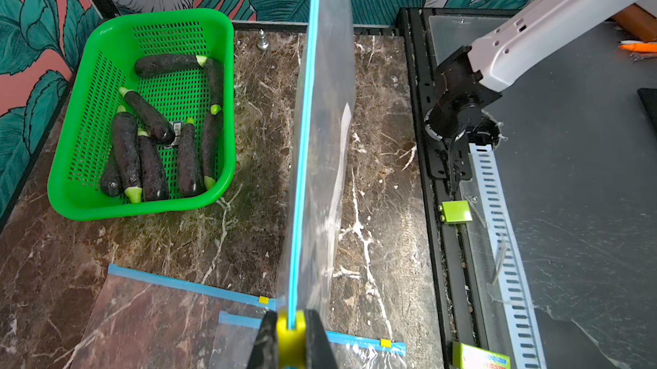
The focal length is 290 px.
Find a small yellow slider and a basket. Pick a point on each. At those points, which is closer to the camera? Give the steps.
Small yellow slider: pixel (290, 342), depth ≈ 7.8 cm
Basket: pixel (141, 210), depth ≈ 38.4 cm
Comparison: 7.8 < 38.4
Closer: small yellow slider
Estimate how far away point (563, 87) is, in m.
0.565
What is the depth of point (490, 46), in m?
0.363
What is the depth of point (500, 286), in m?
0.420
